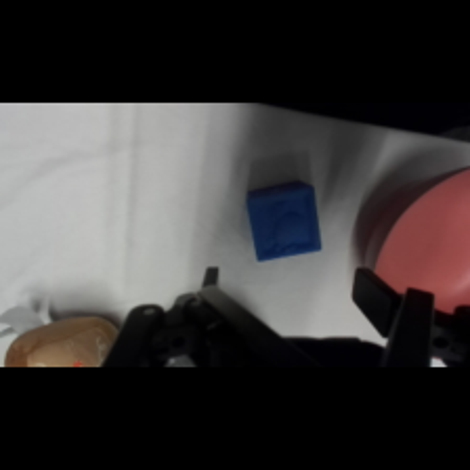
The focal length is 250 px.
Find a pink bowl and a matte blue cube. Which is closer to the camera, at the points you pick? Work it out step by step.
Pink bowl: pixel (429, 250), depth ≈ 26.1 cm
Matte blue cube: pixel (284, 219), depth ≈ 21.2 cm
Comparison: 21.2 < 26.1
Closer: matte blue cube
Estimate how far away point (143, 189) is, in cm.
25.8
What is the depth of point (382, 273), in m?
0.265
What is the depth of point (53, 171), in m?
0.255
